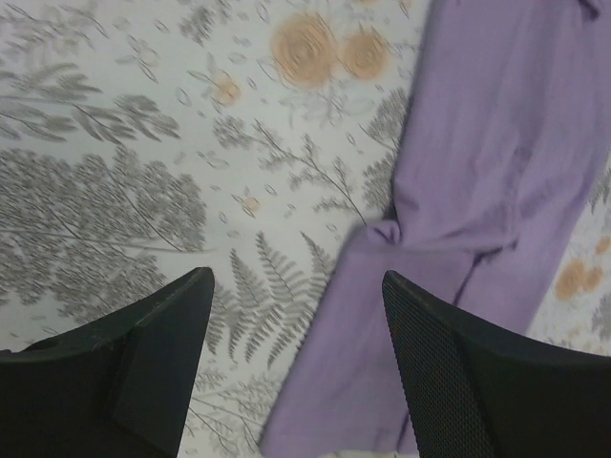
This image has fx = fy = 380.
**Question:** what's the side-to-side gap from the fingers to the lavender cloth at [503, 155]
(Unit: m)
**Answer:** right 0.163

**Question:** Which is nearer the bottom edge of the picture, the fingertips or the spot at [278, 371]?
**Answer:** the spot at [278, 371]

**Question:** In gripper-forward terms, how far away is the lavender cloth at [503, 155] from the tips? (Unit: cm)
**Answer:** 15.4

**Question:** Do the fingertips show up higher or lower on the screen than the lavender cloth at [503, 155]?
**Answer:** lower

